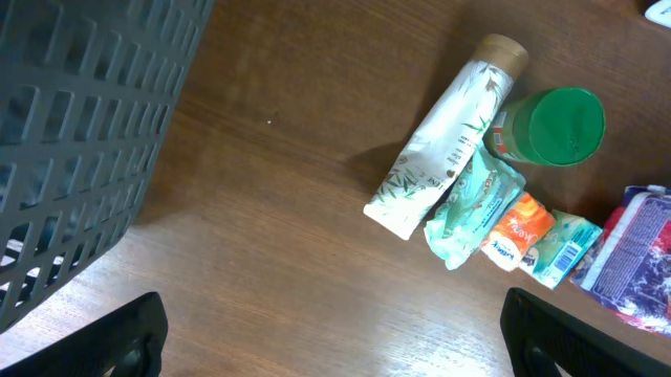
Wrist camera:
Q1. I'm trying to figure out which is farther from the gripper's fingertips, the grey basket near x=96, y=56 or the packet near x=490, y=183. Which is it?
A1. packet

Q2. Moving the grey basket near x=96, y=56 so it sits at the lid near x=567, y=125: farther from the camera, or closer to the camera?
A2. farther

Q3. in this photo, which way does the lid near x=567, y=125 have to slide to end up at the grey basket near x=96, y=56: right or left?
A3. left

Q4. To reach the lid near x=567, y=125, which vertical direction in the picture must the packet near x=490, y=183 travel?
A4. up

